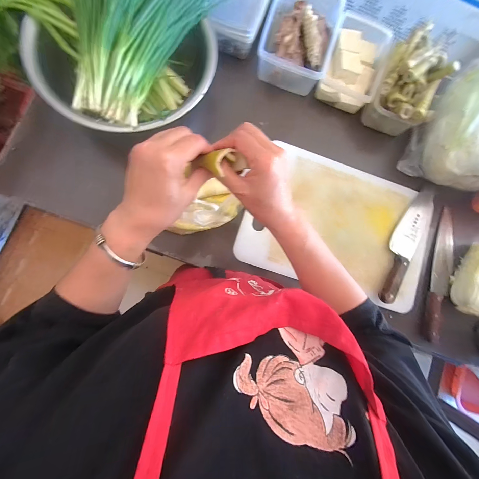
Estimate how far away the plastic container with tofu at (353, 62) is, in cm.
52.3
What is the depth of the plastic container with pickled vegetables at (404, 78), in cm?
50.4
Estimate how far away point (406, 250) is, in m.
0.490
